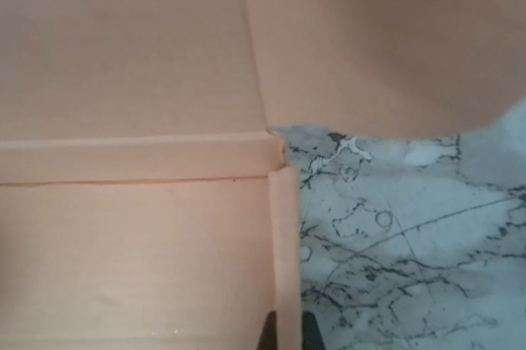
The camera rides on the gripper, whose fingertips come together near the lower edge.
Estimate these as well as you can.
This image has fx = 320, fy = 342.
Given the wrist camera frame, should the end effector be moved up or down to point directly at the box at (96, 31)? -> up
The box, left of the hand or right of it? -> left
